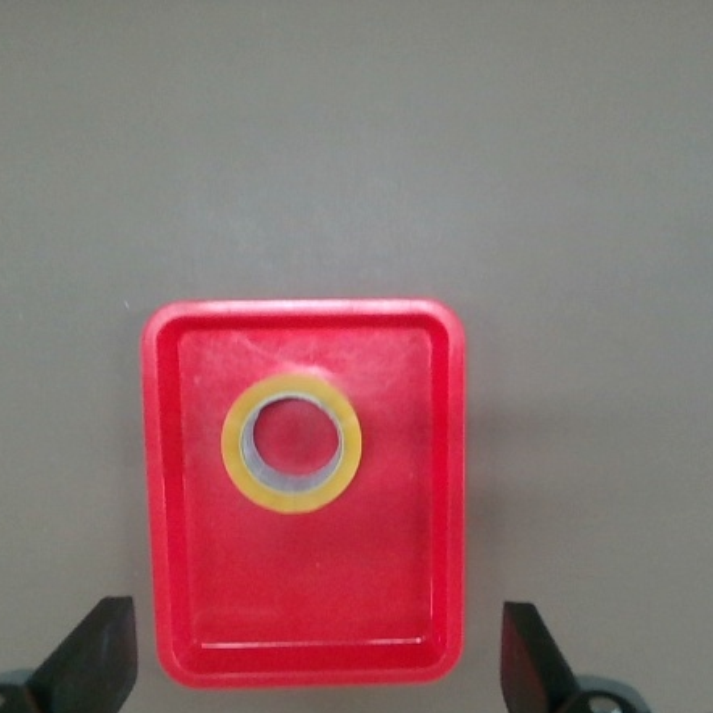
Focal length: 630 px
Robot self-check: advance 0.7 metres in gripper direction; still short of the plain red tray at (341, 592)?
No.
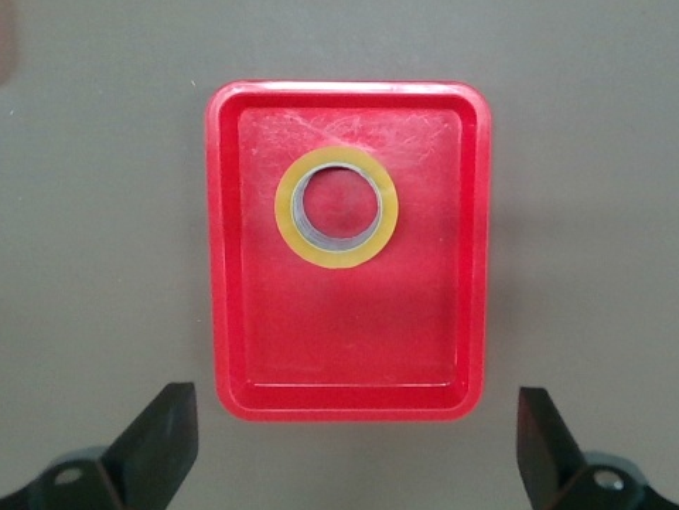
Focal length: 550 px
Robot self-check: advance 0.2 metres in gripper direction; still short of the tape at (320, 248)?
Yes.
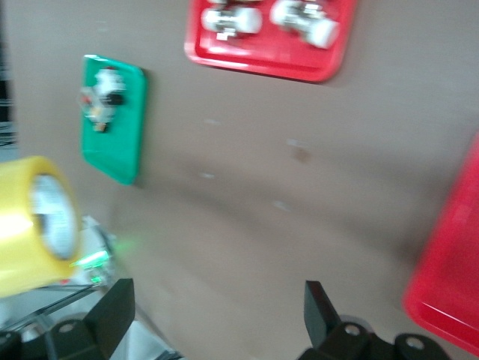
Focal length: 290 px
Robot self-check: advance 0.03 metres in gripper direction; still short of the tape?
Yes.
